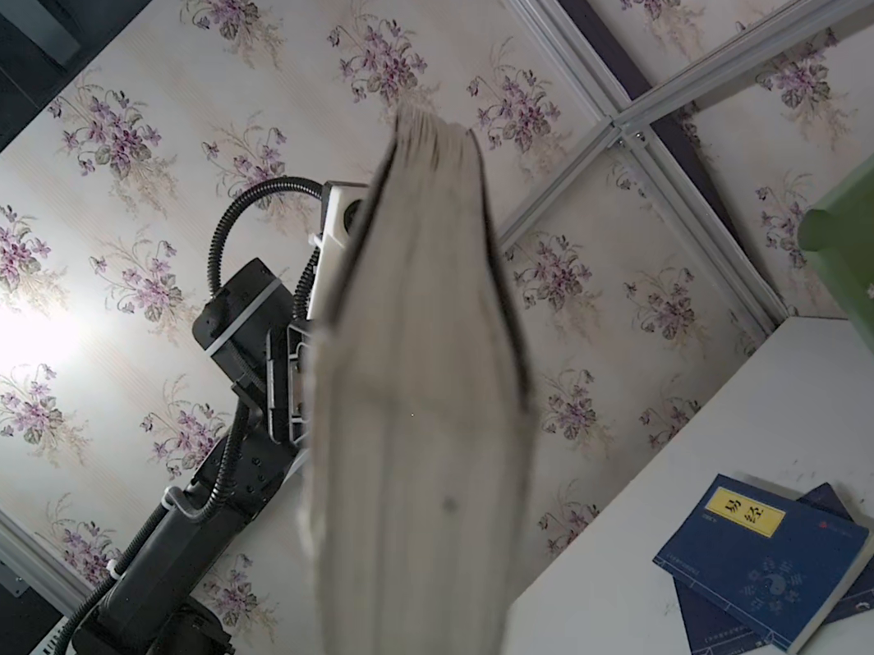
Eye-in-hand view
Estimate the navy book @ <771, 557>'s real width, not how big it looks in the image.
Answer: I'd put it at 179 millimeters.
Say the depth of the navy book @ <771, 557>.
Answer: About 560 millimeters.
